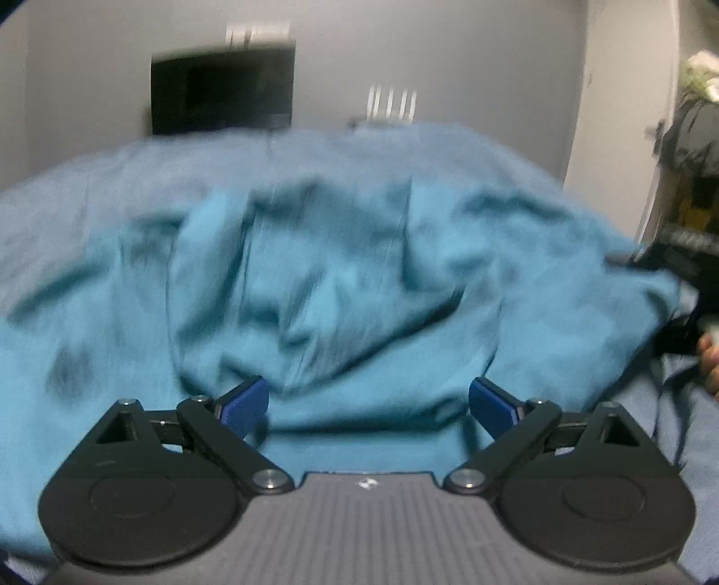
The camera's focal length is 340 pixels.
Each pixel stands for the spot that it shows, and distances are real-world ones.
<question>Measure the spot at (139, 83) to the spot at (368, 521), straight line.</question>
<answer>~229.4 cm</answer>
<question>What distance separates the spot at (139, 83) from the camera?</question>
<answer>~131.6 cm</answer>
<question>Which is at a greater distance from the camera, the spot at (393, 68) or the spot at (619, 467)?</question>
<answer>the spot at (393, 68)</answer>
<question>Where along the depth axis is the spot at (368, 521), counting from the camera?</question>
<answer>~5.0 cm</answer>
